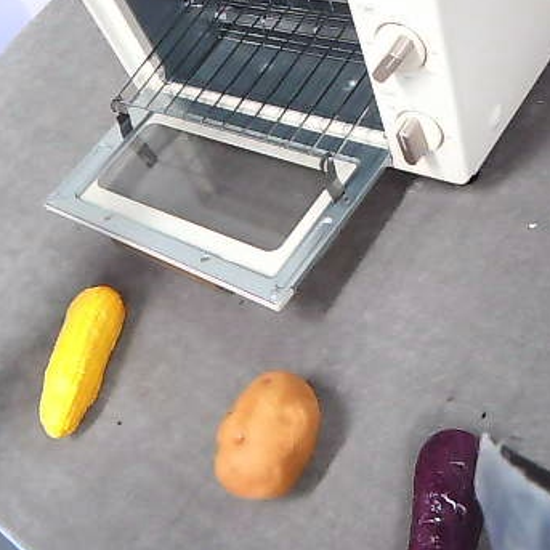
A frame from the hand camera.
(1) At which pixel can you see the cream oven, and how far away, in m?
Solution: (x=419, y=32), 0.441 m
